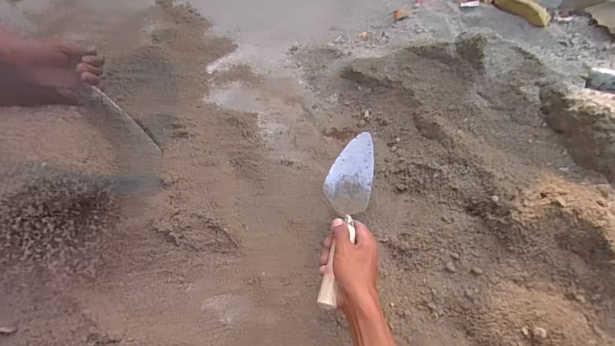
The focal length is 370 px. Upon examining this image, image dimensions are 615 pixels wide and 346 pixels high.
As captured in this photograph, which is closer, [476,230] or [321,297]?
[321,297]

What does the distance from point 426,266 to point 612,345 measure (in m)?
0.27

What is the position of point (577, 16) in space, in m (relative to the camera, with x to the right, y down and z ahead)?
(0.659, -0.384, 0.911)

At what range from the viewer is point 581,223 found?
0.56 metres

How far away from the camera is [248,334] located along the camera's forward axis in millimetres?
601

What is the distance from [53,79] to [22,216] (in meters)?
0.31

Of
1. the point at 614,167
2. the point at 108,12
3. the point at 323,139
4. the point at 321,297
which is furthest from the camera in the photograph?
the point at 108,12

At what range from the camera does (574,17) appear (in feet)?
2.99

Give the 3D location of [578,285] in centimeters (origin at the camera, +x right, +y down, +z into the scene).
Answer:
(41.4, 17.3, 56.9)

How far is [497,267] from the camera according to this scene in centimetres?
61.5

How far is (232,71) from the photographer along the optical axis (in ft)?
2.88

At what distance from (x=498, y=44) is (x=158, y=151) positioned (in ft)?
2.26

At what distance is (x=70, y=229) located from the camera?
532 millimetres

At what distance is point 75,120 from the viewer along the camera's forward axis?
0.61 meters

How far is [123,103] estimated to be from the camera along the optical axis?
0.80 m

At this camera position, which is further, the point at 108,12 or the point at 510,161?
the point at 108,12

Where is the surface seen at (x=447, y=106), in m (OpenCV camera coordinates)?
(0.284, -0.136, 0.758)

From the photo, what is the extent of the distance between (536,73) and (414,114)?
0.747ft

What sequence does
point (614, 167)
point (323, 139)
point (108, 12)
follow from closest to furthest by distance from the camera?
point (614, 167), point (323, 139), point (108, 12)

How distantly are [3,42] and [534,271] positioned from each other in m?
0.94

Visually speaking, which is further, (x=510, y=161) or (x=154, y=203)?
(x=510, y=161)

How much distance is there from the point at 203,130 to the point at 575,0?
943mm

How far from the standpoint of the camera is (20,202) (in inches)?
19.15
